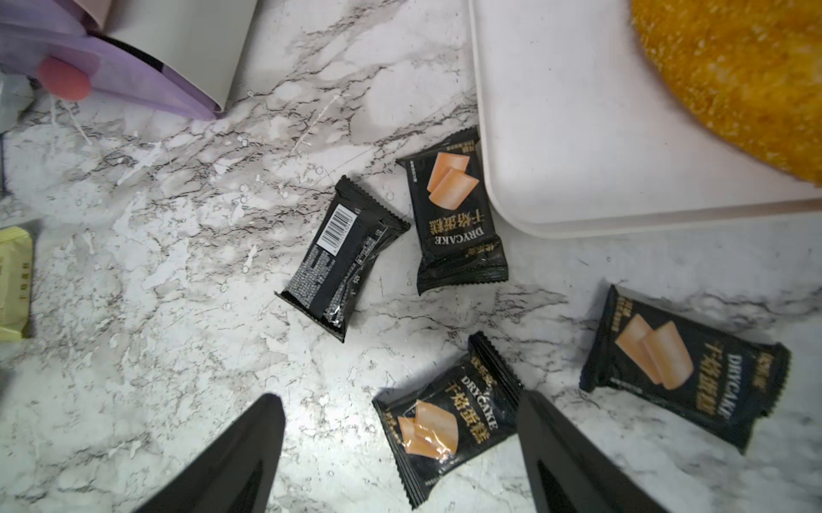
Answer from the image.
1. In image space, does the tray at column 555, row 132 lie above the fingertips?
Yes.
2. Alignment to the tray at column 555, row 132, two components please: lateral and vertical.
Move the gripper 9.3 cm right and 6.9 cm up.
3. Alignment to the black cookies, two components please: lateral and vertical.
Move the gripper 3.1 cm left and 0.5 cm up.
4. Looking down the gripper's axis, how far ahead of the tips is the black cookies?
9.2 cm from the fingertips.
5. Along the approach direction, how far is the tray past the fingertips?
Something like 12.4 cm.
